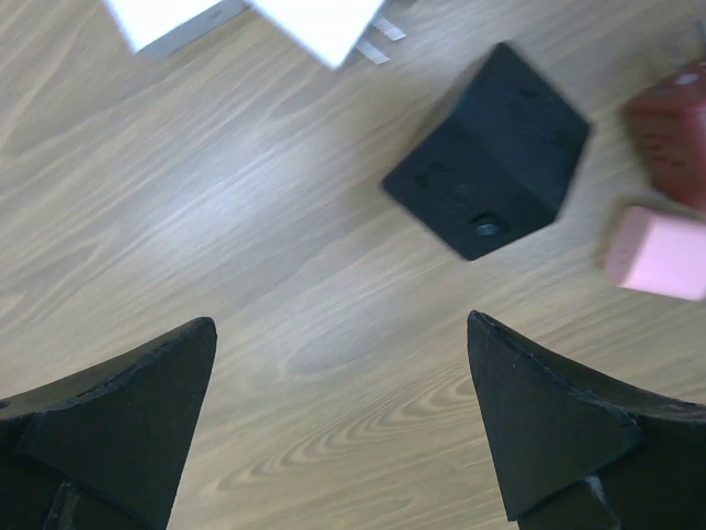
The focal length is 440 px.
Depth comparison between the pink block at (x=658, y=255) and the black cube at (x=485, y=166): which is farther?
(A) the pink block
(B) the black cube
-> A
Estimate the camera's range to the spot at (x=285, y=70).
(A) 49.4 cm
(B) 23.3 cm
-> B
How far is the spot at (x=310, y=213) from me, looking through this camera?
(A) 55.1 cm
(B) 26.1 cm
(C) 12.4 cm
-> B
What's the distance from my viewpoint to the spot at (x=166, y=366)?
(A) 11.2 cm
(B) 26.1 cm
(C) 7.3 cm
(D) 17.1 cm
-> A
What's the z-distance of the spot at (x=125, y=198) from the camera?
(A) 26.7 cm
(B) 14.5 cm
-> A
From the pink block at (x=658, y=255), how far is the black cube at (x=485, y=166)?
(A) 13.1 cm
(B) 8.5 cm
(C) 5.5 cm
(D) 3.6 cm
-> A
